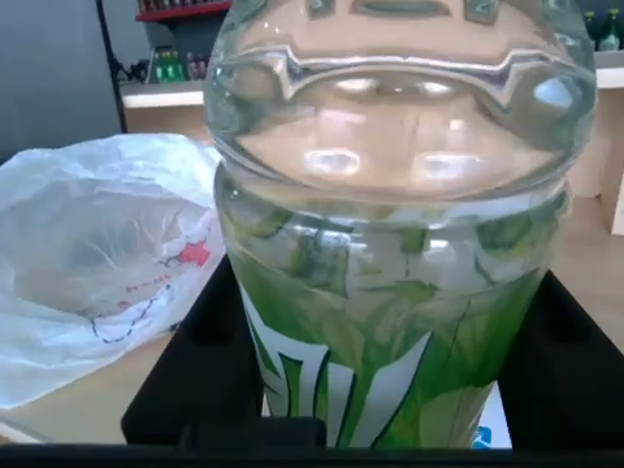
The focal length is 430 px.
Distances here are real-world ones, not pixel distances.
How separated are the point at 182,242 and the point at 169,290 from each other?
175 mm

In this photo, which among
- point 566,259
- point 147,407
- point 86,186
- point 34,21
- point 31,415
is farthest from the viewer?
point 34,21

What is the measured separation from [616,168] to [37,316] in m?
0.593

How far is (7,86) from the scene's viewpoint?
0.705 m

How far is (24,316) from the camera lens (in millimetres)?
414

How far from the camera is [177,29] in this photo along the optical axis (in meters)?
2.255

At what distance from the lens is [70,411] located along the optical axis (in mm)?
344

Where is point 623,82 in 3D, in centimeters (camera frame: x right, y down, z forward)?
(29.1, -14.2, 38.2)

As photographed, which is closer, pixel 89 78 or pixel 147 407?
pixel 147 407

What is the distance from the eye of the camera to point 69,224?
524mm

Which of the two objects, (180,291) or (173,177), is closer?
(180,291)

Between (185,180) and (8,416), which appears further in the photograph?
(185,180)

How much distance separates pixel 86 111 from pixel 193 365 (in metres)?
0.712

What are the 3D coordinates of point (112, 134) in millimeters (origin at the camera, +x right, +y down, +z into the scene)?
(-304, -152, 681)

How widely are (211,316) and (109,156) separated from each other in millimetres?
481

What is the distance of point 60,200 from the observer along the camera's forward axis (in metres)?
0.508

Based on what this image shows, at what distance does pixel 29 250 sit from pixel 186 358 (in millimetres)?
504

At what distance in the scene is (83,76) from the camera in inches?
26.29

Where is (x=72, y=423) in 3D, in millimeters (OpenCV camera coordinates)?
(-178, 141, 334)

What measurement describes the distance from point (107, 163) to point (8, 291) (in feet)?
0.542

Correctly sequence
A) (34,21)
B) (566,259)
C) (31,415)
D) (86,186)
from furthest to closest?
(34,21) → (86,186) → (566,259) → (31,415)

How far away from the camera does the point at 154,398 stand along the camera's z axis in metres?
0.073

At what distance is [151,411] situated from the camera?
7.1 cm
